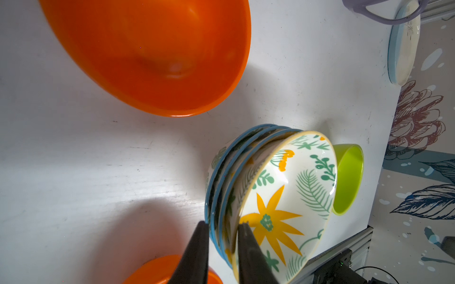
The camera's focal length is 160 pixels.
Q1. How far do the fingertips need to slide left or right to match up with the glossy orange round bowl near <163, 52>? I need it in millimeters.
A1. 50 to the left

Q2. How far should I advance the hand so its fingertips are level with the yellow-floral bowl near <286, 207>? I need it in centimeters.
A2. 6.0

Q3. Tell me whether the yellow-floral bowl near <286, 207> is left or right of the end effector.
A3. right

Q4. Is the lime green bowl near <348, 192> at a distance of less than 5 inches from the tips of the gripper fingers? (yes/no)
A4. No

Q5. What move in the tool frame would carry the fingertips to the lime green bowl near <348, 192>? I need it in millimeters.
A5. 223 to the right, 123 down, 153 forward

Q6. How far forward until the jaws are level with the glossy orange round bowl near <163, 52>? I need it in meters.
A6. 0.083

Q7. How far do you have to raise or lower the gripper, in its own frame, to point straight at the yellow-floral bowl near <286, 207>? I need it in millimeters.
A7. 51 down

